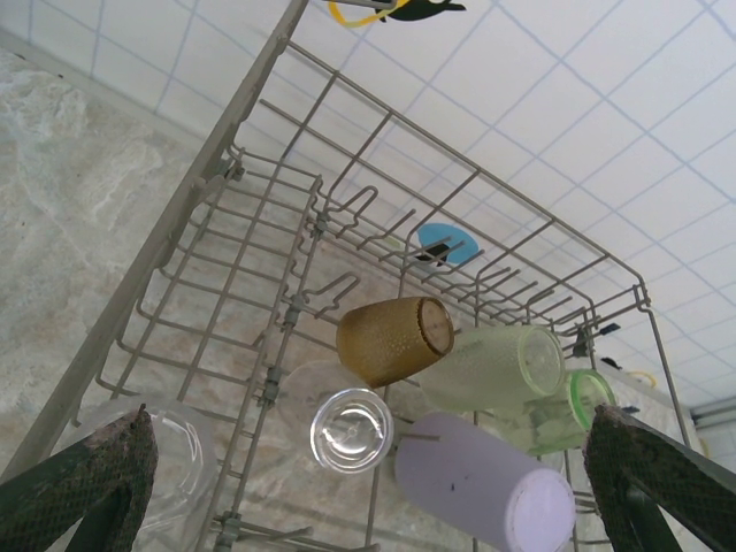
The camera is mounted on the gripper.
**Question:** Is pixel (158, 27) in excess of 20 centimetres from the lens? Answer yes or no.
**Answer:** yes

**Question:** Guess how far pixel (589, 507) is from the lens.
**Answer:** about 53.3 centimetres

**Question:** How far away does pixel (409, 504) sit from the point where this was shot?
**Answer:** about 41.6 centimetres

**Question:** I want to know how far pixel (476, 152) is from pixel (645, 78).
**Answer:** about 16.4 centimetres

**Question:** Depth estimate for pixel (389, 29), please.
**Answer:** about 40.4 centimetres

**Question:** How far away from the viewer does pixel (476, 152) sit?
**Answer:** about 48.9 centimetres

